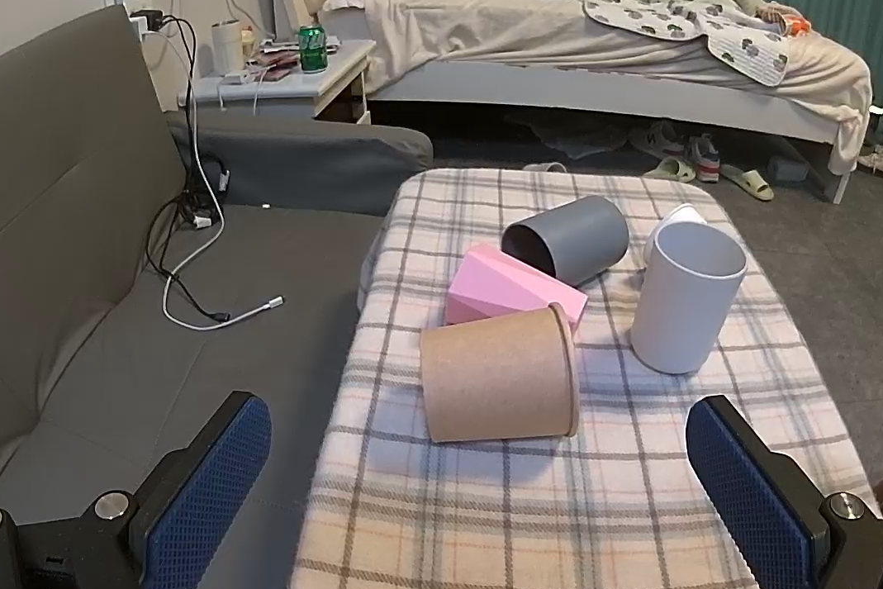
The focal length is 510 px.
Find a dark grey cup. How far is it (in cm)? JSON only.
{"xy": [571, 241], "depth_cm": 41.7}
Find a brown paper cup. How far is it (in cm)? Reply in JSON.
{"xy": [497, 379], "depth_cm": 28.4}
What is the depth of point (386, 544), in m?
0.261
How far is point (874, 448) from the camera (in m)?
0.810
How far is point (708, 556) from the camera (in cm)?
24.9
